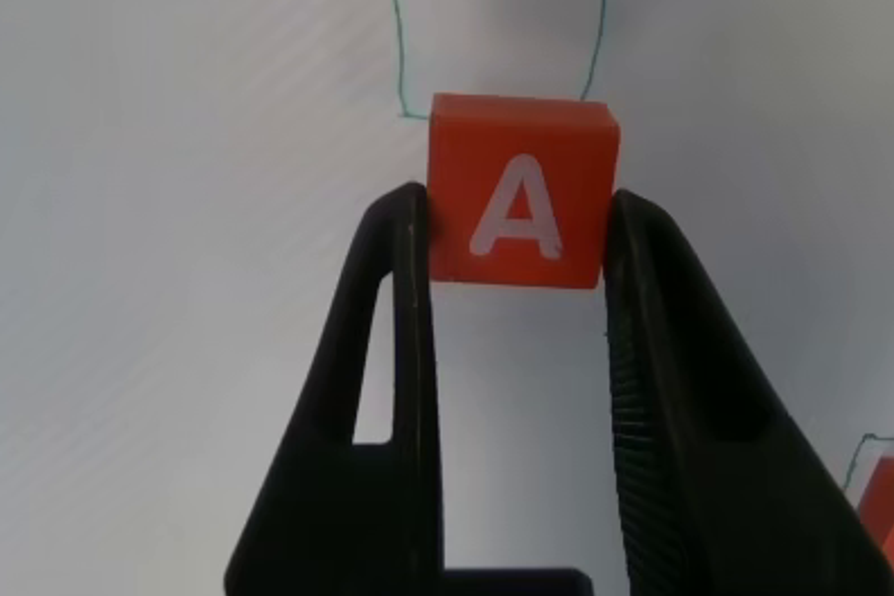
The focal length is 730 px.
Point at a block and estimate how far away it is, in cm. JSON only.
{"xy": [520, 150], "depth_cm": 11.2}
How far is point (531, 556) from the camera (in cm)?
22.1
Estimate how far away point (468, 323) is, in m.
0.19
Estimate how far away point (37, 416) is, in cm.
20.5
